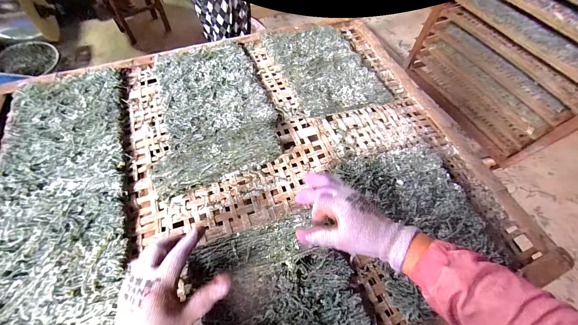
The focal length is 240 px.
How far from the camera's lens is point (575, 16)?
0.988 metres

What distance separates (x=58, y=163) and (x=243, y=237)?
1.287 feet

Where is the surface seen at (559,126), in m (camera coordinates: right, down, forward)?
(1.290, -0.174, 1.159)

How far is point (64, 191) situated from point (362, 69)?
66.9 centimetres

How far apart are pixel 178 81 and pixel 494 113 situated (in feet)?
5.584

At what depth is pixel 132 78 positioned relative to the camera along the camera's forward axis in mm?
597

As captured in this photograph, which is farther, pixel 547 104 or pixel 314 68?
pixel 547 104

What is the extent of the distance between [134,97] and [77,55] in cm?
216.8

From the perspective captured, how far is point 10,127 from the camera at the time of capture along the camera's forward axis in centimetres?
50.8

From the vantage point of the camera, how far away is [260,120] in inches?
19.65

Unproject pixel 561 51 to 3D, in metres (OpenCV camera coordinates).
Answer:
(1.177, -0.480, 1.050)

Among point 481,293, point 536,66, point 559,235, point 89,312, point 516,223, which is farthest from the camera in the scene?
point 559,235

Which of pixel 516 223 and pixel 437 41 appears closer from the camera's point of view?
pixel 516 223

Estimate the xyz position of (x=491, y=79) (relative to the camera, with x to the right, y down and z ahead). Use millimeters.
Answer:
(1141, -468, 1372)

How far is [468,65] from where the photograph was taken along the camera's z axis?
145.0 centimetres

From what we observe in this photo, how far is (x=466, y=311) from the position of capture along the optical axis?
0.245 meters

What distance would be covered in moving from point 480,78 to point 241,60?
1489mm

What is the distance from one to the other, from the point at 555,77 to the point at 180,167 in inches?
63.34

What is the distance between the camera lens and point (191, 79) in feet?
1.863

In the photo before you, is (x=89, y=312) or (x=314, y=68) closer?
(x=89, y=312)

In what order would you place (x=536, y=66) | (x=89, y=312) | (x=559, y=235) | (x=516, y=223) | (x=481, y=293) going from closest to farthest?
(x=481, y=293) < (x=89, y=312) < (x=516, y=223) < (x=536, y=66) < (x=559, y=235)

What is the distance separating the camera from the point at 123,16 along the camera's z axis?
2.027 m

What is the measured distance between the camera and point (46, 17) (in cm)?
181.6
